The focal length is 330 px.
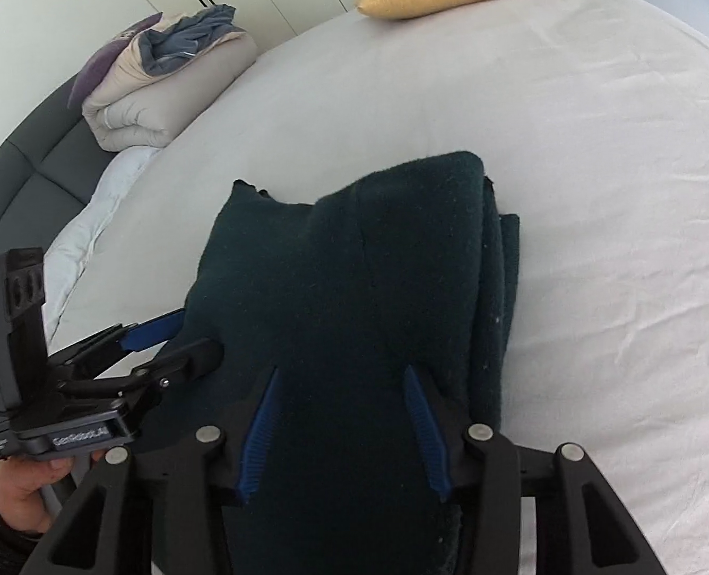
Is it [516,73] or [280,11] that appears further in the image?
[280,11]

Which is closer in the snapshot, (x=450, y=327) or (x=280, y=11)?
(x=450, y=327)

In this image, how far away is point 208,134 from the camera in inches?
26.61

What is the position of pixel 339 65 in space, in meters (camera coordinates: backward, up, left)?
(-0.489, 0.396, 0.024)

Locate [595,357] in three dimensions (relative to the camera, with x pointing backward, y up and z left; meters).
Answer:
(-0.107, -0.029, -0.100)

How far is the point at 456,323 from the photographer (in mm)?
117

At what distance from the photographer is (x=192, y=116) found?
1.030 meters

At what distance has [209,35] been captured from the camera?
0.964 meters

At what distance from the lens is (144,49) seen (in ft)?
2.468

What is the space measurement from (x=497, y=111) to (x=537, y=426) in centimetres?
23.4

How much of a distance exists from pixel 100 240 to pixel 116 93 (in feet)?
2.046

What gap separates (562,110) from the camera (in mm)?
190

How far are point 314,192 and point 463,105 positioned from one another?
0.156m

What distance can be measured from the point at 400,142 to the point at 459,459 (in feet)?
0.812

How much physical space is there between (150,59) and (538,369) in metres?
1.358

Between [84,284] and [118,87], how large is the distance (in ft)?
2.658

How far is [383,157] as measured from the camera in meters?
0.254

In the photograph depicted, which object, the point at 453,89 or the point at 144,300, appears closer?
the point at 453,89

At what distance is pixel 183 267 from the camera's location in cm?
32.9

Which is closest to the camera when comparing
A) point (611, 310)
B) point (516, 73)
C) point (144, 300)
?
point (611, 310)

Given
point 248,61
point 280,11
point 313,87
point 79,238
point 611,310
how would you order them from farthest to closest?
point 280,11, point 248,61, point 79,238, point 313,87, point 611,310

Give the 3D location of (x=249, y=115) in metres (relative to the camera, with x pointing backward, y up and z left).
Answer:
(-0.563, 0.341, 0.205)

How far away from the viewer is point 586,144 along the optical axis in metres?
0.164
